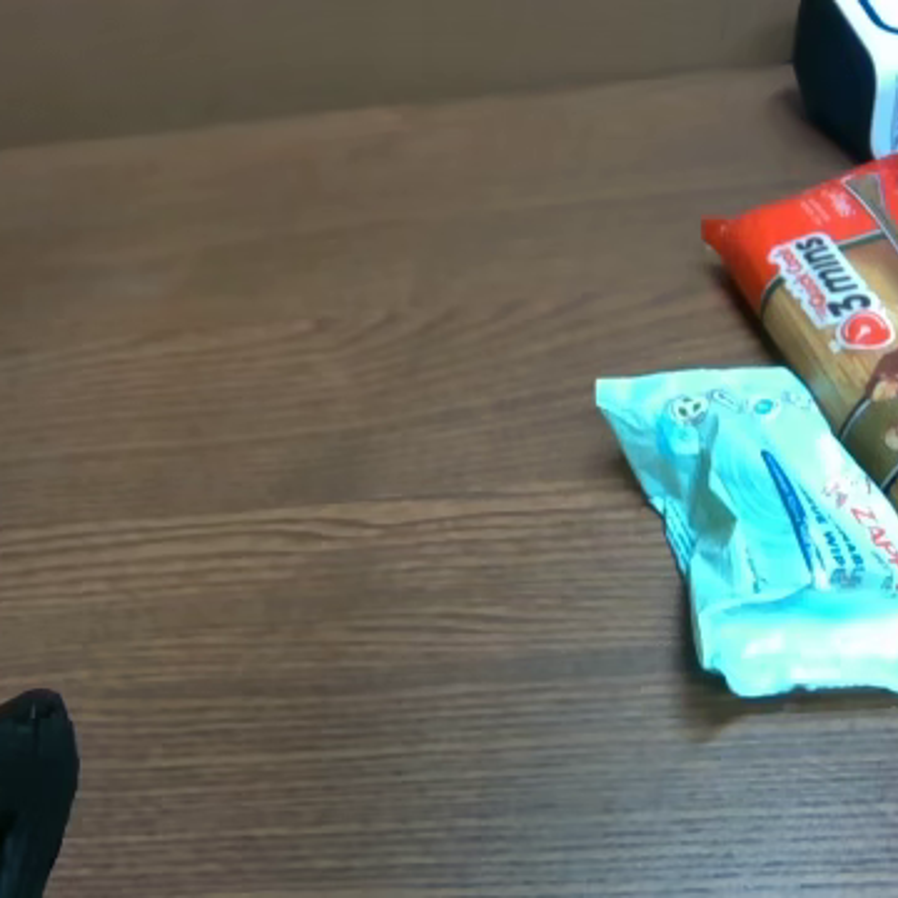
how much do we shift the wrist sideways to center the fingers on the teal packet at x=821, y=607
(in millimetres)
Should be 98 mm right.
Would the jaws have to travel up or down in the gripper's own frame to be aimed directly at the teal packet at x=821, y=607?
Move down.
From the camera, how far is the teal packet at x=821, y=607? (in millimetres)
About 234 mm.
